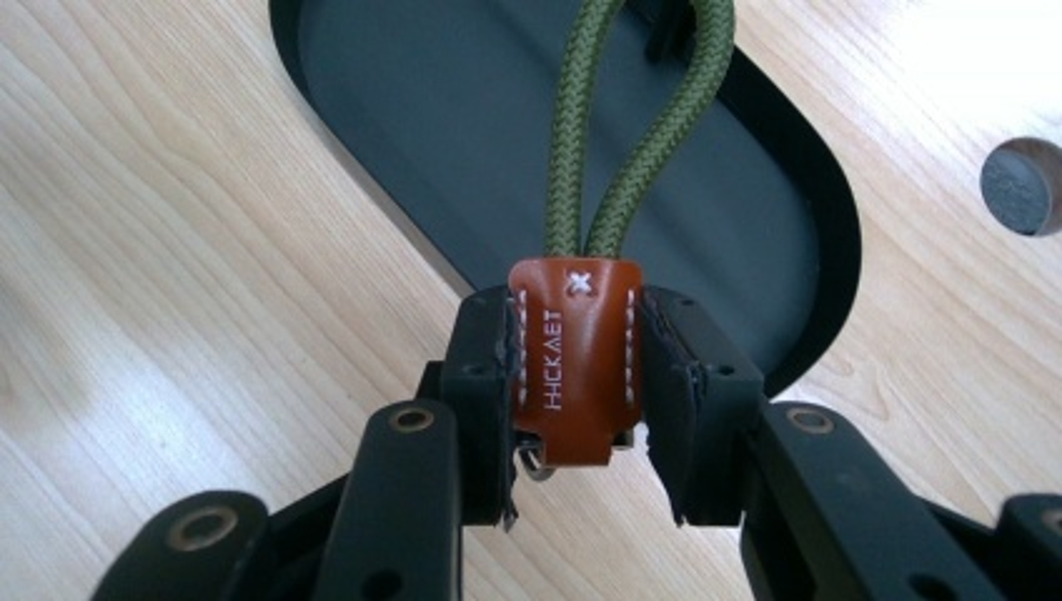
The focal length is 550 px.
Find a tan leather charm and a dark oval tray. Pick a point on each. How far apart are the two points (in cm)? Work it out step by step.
Tan leather charm: at (577, 389), depth ≈ 9.7 cm
Dark oval tray: at (427, 76), depth ≈ 26.2 cm
Offset across the image ≈ 13.6 cm
Depth offset = 26.2 − 9.7 = 16.5 cm
Straight-line distance = √(offset across the image² + depth offset²) = √(13.6² + 16.5²) = 21.4 cm
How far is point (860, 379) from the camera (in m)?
0.247
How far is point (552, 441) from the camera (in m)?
0.097
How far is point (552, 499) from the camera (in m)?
0.240
